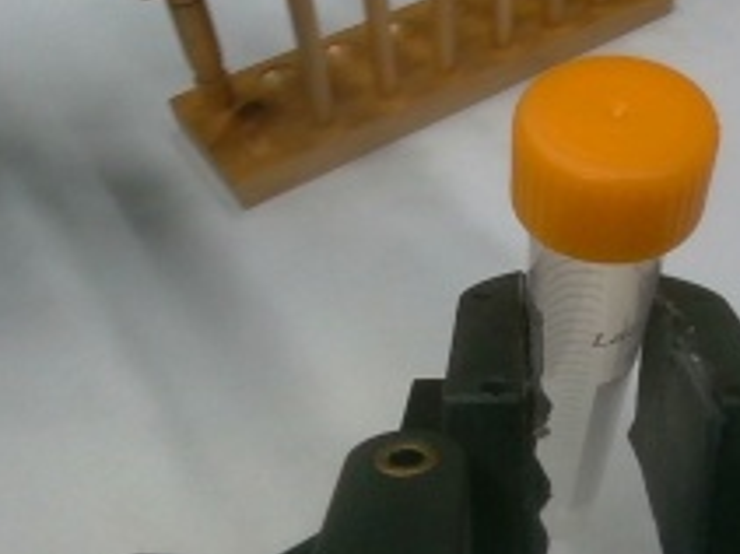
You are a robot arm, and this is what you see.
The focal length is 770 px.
Is the orange-capped tube located at (608,257) less than 1.1 in from the camera? Yes or no?
no
what is distance of the spot at (124,278) to the camera
(in inches) Digits only.
11.7
Given 4 in, is the spot at (597,99) nearer the camera than that? Yes or no?
yes
So how far away from us is the spot at (734,138) in this picture? (in inches) Digits only.
12.1
Along the viewing direction, how far away is the spot at (366,106)? (in inches) Digits only.
12.8
What's the depth to the spot at (348,149)? (in inches) Digits only.
12.6
